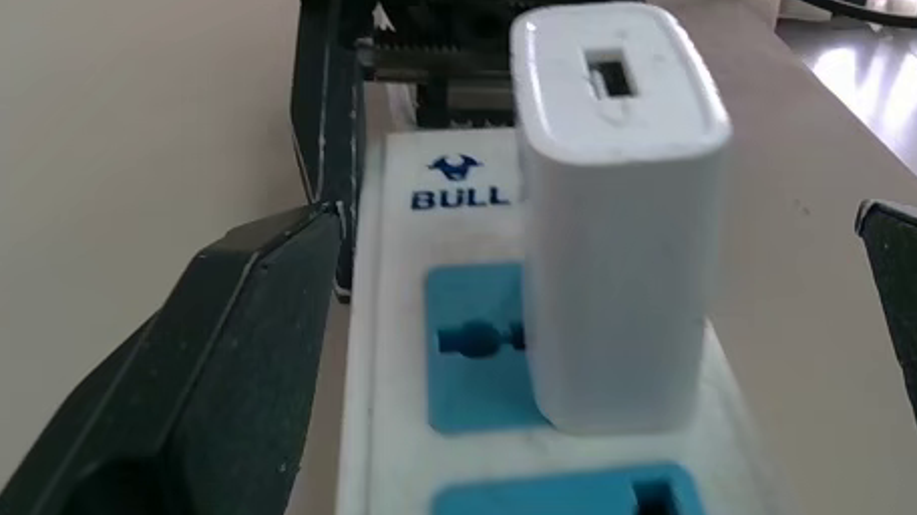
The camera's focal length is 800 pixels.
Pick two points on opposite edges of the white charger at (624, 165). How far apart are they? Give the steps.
Real span ≈ 5.9 cm
Edge pixels: (617, 2), (637, 432)
Apparent span = √((637 - 617)² + (432 - 2)²) = 430 px
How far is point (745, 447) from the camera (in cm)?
10.4
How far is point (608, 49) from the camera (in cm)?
10.6
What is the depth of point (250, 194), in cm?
21.1
